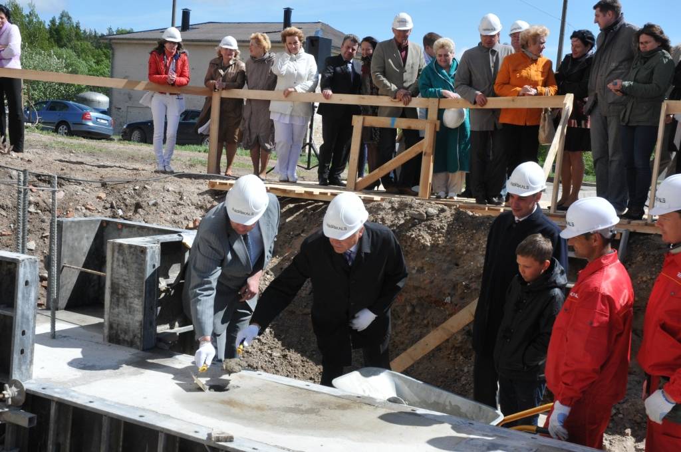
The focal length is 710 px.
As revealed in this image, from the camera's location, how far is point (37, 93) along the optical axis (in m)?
38.4

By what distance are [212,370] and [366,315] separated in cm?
118

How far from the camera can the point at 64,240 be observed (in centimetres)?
614

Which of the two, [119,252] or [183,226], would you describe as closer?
[119,252]

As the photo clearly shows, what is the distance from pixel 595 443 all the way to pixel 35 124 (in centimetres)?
2153

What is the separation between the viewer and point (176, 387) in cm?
452

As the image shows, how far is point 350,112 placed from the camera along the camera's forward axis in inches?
392

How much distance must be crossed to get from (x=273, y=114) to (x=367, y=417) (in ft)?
21.3

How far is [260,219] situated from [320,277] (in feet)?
2.03

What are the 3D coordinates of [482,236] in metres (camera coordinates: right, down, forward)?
(1.59, 0.12, 7.97)

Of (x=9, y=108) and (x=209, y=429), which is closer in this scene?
(x=209, y=429)

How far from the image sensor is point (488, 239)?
5.48 meters

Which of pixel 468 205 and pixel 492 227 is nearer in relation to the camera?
pixel 492 227

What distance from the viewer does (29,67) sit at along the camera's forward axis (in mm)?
41594

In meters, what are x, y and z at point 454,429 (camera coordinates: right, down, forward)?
(0.64, 1.14, 3.95)

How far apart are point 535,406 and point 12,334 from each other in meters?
3.45

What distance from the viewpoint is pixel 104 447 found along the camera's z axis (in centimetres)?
409

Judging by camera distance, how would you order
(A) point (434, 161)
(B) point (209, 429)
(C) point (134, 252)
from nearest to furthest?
(B) point (209, 429)
(C) point (134, 252)
(A) point (434, 161)

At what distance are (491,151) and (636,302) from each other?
2478 mm

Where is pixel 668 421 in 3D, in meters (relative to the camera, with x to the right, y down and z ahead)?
(1.69, 1.00, 3.64)

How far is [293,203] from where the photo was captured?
962 centimetres

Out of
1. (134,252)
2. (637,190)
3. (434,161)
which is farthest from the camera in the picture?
(434,161)

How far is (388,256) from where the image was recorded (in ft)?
17.1
